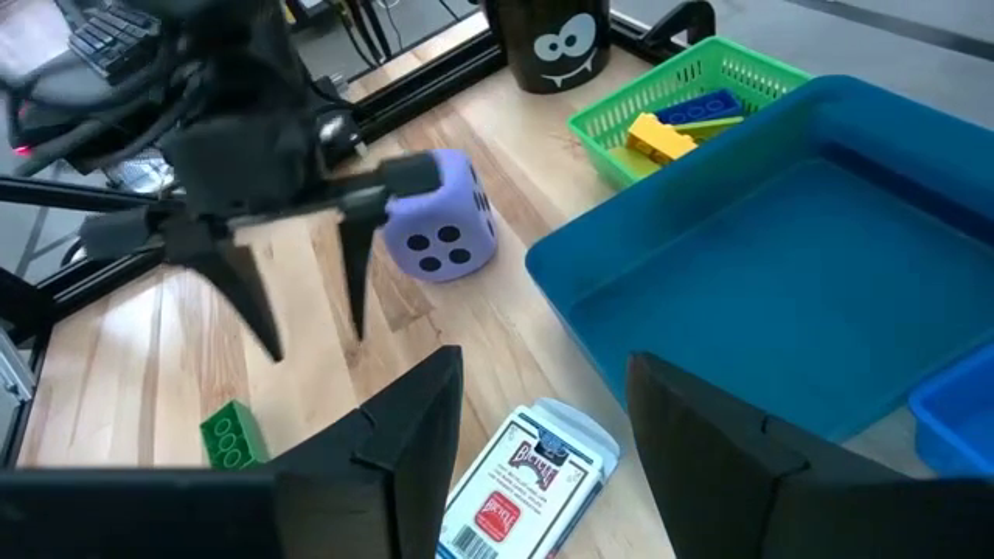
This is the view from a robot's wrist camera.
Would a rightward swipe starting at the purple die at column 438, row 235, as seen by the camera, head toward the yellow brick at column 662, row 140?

Yes

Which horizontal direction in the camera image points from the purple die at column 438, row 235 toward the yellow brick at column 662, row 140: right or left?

Right

